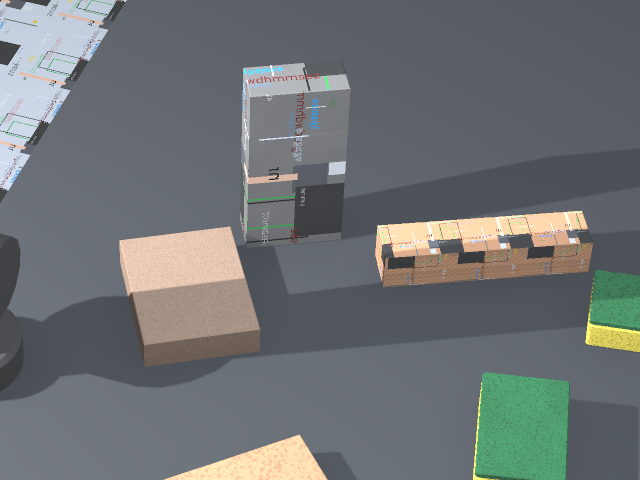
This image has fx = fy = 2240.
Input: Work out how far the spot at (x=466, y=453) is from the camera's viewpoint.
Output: 1.82 metres
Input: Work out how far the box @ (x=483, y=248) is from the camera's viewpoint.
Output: 1.95 metres
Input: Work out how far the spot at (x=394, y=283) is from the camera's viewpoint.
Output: 1.96 metres
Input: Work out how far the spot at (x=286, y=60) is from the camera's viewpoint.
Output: 2.18 metres
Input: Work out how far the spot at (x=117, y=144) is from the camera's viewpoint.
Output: 2.08 metres
